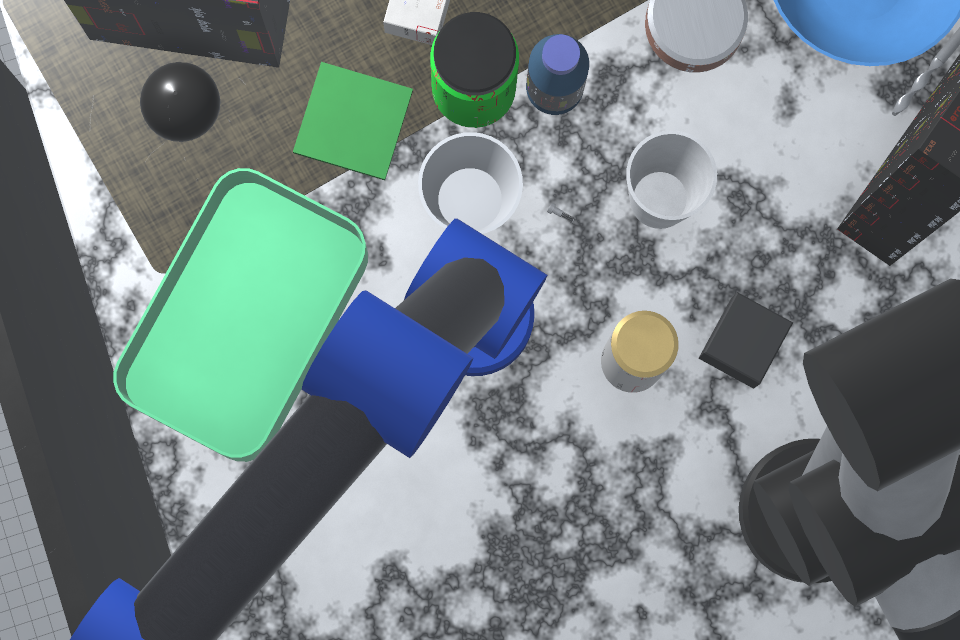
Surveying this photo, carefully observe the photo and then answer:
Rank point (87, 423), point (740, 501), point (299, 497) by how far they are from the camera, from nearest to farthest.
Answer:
point (299, 497), point (740, 501), point (87, 423)

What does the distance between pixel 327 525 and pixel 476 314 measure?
14.21 inches

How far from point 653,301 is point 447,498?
0.24 metres

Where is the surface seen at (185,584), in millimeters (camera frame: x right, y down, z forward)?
(-189, 170, 1428)

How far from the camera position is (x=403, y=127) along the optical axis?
6.216 ft

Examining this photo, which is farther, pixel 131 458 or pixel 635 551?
pixel 131 458

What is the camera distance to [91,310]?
226.8 cm

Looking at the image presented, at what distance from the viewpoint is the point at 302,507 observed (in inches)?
55.84

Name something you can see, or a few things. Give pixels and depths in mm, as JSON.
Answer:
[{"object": "can", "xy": [639, 351], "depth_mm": 1740}]

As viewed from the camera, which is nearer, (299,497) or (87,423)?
(299,497)

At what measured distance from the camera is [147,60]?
1.90 meters

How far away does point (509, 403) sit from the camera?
1.87 m

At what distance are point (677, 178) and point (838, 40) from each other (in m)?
0.18

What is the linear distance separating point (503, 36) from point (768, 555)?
474mm

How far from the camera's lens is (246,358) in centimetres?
186.5

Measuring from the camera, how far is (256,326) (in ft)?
6.13

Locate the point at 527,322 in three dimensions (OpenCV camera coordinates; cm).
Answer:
(3.9, 0.2, 184.2)

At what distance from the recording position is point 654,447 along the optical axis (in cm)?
186.5
